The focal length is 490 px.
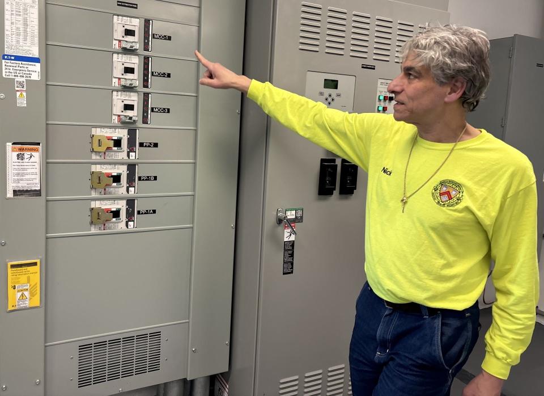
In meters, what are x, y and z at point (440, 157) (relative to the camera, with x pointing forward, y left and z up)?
(1.45, -0.50, 0.12)

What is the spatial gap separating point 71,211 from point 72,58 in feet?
1.95

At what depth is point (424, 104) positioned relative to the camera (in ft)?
4.63

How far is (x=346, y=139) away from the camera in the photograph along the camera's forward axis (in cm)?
179

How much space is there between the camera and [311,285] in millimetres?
2283

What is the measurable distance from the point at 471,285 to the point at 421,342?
0.23 metres

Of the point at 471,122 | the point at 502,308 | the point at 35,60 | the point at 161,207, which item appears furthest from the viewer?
the point at 471,122

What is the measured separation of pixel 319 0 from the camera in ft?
6.74

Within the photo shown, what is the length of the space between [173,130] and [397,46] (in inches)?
43.5

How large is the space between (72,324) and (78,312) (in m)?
0.05

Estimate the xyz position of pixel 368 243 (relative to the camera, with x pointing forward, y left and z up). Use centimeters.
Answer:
(163, -32, -15)

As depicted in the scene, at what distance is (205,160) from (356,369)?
1067 millimetres

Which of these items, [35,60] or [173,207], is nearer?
[35,60]

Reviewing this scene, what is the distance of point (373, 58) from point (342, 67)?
0.61 feet

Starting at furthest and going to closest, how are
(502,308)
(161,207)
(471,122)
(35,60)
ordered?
(471,122) → (161,207) → (35,60) → (502,308)

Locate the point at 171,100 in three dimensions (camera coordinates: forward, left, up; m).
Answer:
(2.09, 0.42, 0.41)

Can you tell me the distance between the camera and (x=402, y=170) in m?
1.53

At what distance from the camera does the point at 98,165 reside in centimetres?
200

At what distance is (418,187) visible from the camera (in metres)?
1.47

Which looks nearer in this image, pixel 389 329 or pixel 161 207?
pixel 389 329

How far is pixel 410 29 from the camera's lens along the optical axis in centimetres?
231

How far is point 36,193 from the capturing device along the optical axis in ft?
6.15

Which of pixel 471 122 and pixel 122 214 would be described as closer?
pixel 122 214
